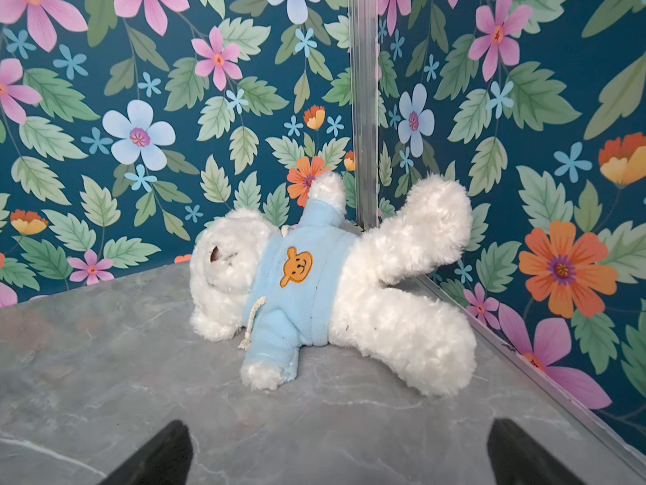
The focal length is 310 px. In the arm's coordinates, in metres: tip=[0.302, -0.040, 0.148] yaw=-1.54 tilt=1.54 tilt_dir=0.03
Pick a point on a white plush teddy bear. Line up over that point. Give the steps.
White plush teddy bear: pixel (305, 289)
Where the gripper would land: below the picture
Offset right in the picture ≈ -0.032 m
Offset up in the picture ≈ 0.187 m
Picture right, in the arm's axes = (cos(yaw), sin(yaw)) = (cos(-1.54), sin(-1.54)) = (0.031, -1.000)
Picture up, in the arm's axes = (-sin(yaw), cos(yaw)) = (1.000, 0.031)
Move = offset right × picture right + offset up × picture up = -0.032 × (0.031, -1.000) + 0.187 × (1.000, 0.031) = (0.186, 0.038) m
Goal = tip + move = (0.302, -0.040) + (0.186, 0.038) = (0.488, -0.002) m
Length of the move = √(0.186² + 0.038²) = 0.190 m
Lined up before moving (within 0.02 m)? 0.190 ≥ 0.02, so no
